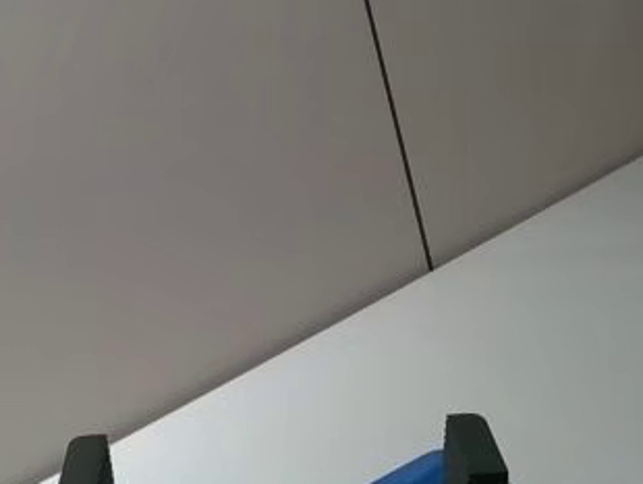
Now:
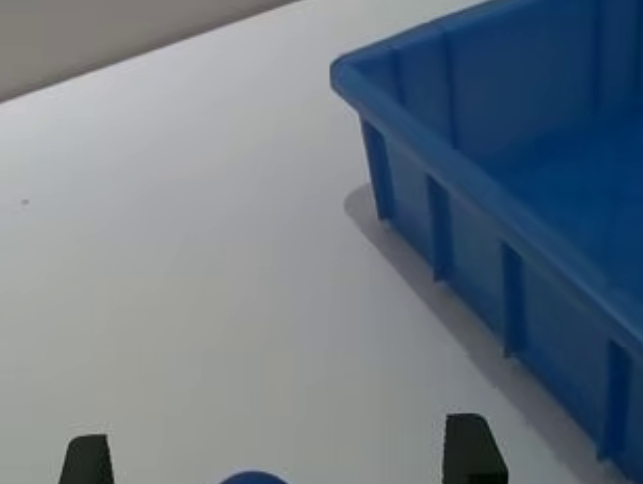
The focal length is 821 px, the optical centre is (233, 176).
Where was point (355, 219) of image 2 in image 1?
out of view
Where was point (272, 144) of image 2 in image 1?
out of view
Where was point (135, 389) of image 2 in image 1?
out of view
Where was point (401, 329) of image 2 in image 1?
out of view
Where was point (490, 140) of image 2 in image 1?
out of view
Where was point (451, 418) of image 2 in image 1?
on the gripper
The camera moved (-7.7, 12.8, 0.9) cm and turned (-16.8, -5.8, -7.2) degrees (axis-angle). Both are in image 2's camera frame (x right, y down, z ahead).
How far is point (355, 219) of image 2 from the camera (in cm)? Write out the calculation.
Same point in image 1: out of view, so can't triangulate
Estimated depth: about 35.0 cm
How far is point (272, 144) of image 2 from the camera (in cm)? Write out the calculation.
Same point in image 1: out of view, so can't triangulate
Estimated depth: about 41.0 cm
